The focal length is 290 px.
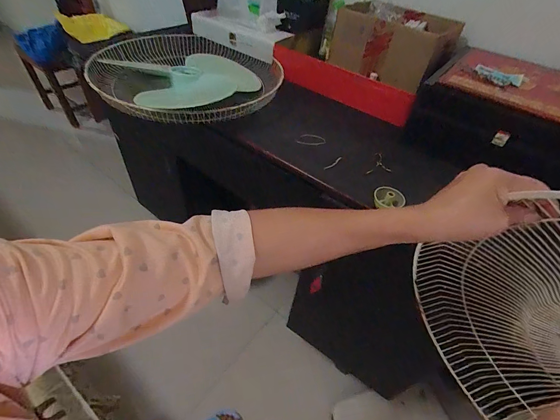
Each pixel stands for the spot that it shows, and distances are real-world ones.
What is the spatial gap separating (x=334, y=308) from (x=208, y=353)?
52.9 centimetres

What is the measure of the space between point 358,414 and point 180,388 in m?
0.59

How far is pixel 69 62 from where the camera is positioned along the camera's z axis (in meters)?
1.67

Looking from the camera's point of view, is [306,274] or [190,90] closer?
[190,90]

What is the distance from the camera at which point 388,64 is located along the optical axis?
73.7 centimetres

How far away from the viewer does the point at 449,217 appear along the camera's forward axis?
0.27 meters

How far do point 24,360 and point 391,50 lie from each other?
84.6 centimetres

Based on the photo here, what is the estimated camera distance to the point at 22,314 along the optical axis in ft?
0.62

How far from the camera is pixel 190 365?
1.06 meters

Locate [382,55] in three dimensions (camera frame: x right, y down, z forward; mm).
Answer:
(260, -391, 736)

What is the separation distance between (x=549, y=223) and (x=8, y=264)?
17.67 inches

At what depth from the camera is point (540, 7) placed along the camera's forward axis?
0.80 metres

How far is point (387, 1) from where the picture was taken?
31.02 inches

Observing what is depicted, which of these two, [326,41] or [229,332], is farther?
[229,332]

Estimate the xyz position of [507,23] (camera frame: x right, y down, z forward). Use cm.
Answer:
(65.9, -54.0, 84.4)

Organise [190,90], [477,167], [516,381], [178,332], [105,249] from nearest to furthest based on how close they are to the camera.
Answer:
[105,249] < [477,167] < [516,381] < [190,90] < [178,332]

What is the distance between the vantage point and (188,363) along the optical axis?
1.06 m

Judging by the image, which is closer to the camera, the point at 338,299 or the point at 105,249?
the point at 105,249

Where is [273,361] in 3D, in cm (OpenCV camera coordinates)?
(-2.3, 55.1, 106.1)

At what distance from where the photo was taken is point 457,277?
1.392 feet

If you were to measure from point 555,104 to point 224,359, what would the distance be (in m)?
1.17

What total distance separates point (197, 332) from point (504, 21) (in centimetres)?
144.6

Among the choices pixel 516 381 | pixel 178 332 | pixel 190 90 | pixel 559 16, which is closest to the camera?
pixel 516 381
